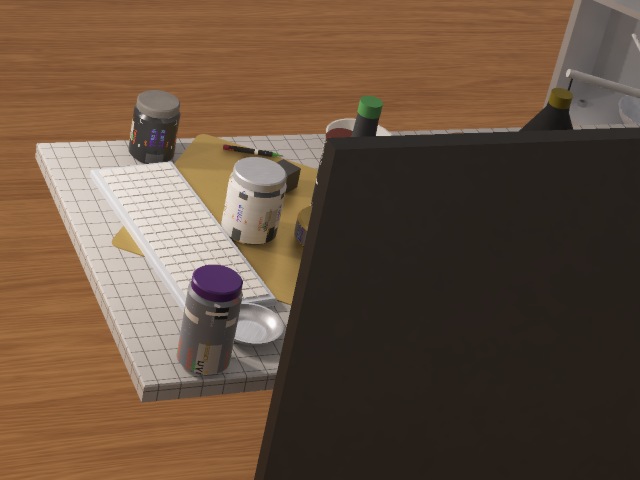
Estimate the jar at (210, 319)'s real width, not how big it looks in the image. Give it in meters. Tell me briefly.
Roughly 0.07 metres.

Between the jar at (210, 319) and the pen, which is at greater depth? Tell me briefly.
Probably the pen.

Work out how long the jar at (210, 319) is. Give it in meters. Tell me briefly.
Looks like 0.14 metres.

